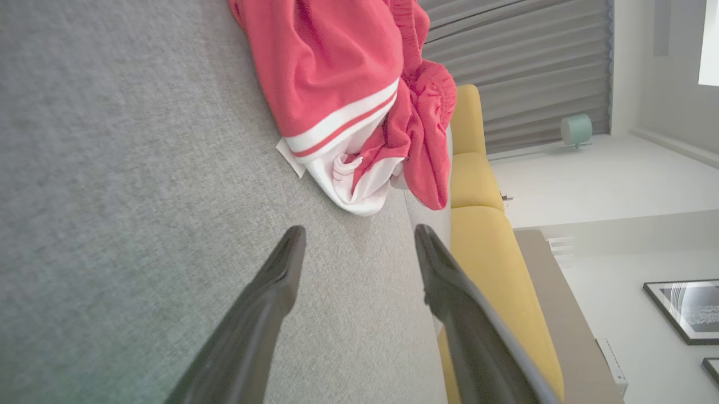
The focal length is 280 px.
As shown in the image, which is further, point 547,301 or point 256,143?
point 547,301

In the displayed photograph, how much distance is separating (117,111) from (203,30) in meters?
0.058

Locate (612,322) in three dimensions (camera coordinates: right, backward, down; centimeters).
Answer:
(134.2, -139.2, 57.8)

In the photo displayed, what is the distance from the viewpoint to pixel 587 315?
58.17 inches

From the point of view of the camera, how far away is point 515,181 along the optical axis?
2636 mm

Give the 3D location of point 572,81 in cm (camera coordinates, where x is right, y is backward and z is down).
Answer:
(242.8, -302.2, -152.4)

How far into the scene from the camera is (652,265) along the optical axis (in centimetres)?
163.4

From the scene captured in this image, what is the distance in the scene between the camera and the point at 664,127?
8.534ft

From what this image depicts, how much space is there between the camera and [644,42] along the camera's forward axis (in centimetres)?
262.9

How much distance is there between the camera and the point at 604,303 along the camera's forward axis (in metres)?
1.510

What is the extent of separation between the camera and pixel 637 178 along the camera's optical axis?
2.073m

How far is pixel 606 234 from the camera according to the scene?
1755mm

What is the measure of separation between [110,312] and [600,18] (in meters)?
4.243

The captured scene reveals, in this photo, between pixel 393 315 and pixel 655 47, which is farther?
pixel 655 47

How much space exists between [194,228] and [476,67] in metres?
3.849

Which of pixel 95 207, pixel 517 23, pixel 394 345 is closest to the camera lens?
pixel 95 207

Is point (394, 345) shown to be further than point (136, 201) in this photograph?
Yes

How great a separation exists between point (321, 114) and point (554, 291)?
64.86 inches

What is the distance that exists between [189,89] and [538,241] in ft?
6.797

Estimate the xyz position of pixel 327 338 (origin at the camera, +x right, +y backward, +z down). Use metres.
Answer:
(-0.021, -0.179, 0.082)

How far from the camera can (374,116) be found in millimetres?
170

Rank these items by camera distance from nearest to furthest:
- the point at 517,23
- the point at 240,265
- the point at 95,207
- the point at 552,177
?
the point at 95,207 → the point at 240,265 → the point at 552,177 → the point at 517,23

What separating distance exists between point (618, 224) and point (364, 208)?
2.245 m
